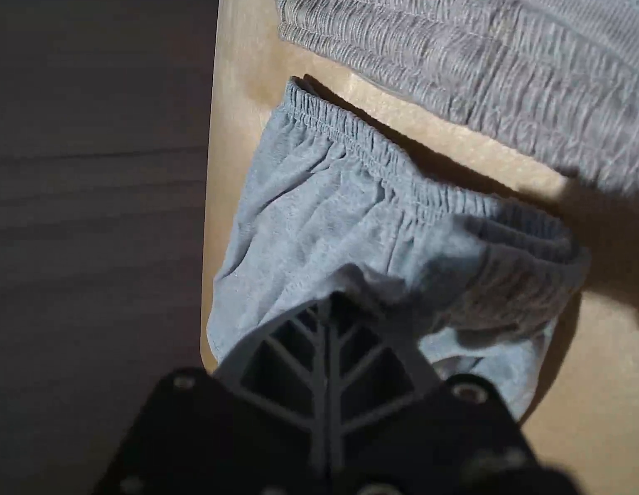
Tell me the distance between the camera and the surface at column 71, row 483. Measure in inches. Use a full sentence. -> As far as I can tell, the surface at column 71, row 483 is 64.9 inches from the camera.
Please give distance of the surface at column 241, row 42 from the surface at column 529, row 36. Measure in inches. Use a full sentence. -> Taking depth into account, the surface at column 241, row 42 and the surface at column 529, row 36 are 10.6 inches apart.
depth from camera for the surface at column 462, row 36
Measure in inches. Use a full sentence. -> The distance between the camera and the surface at column 462, row 36 comes out to 4.8 inches.
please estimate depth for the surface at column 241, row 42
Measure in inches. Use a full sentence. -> The distance between the camera and the surface at column 241, row 42 comes out to 12.4 inches.
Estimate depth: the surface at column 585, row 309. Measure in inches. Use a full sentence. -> From the lens, the surface at column 585, row 309 is about 5.2 inches away.
